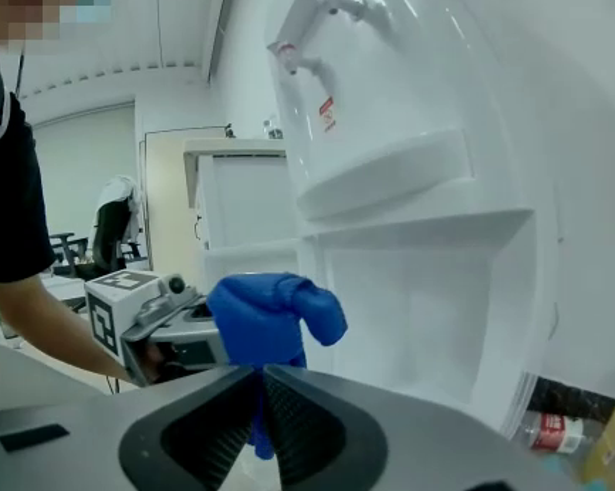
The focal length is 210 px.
The surface at (112,102) — depth, in centimetres? About 170.4 cm
Next, the distance between the surface at (112,102) and the cloth at (264,311). In centimetres, please. About 336.8 cm
The cloth at (264,311): more than 14 cm from the lens or not? (Y/N) N
